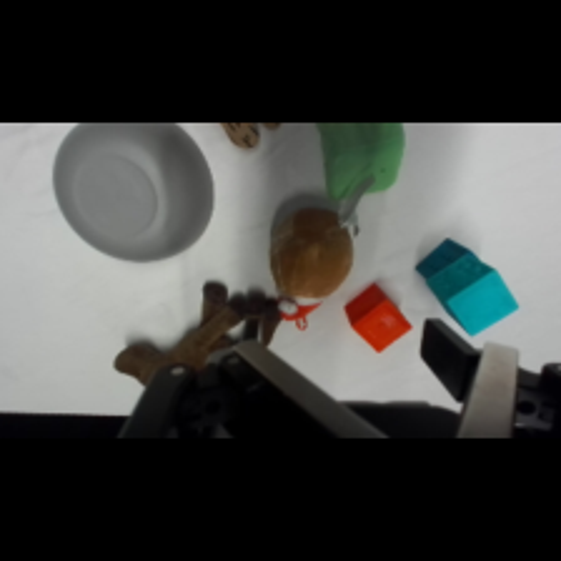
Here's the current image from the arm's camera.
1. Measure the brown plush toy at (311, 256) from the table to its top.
~83 millimeters
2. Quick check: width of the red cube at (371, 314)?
~69 millimeters
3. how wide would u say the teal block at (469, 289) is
~66 millimeters
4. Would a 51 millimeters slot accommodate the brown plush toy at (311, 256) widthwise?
no
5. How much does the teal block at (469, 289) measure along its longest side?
~101 millimeters
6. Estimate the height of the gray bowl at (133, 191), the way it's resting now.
~65 millimeters
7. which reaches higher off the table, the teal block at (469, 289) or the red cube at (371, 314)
the teal block
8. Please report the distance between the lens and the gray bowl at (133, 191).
~302 millimeters
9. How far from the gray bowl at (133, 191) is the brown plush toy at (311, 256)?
~190 millimeters
